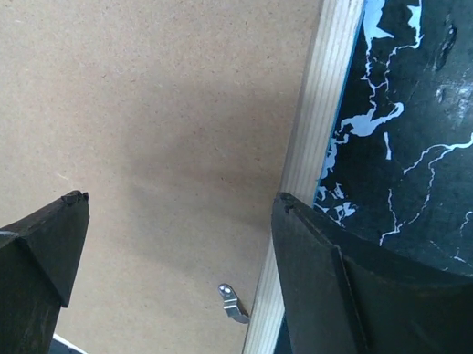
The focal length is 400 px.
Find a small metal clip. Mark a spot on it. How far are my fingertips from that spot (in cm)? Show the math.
Where the fingertips would meet: at (176, 200), depth ≈ 14.9 cm
Small metal clip: at (232, 304), depth ≈ 19.8 cm
Ahead = object depth - fingertip depth = 19.8 - 14.9 = 4.9 cm
Right of the fingertips ≈ 2.6 cm
Down from the fingertips ≈ 5.8 cm
Distance = √(ahead² + right² + down²) = √(4.9² + 2.6² + 5.8²) = 8.0 cm
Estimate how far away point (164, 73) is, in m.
0.16
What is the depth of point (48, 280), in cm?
10.9
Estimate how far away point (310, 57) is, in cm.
13.3
